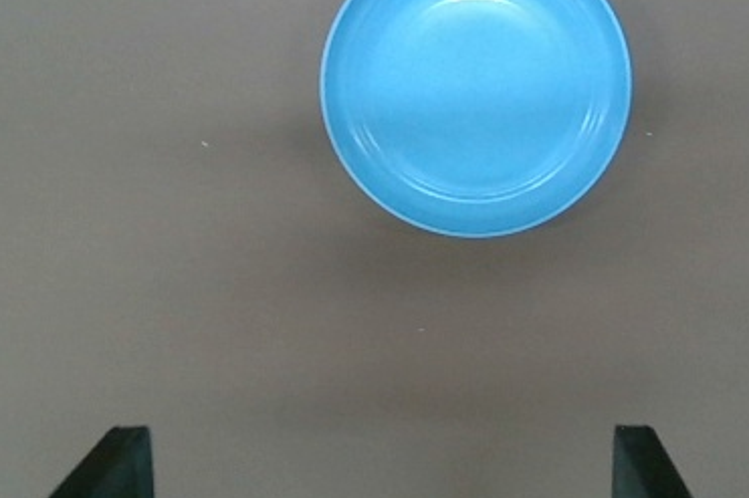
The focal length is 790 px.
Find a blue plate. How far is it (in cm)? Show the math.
Position in the image: (475, 67)
Endpoints: (322, 84), (630, 84)
Size in the image = 630 - 322 = 308 px
True size ≈ 19.6 cm
Depth = focal length × true size / size in the image = 790 × 19.6 / 308 = 50.3 cm
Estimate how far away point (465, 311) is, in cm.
55.8
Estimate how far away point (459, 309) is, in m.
0.558
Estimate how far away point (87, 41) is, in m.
0.522
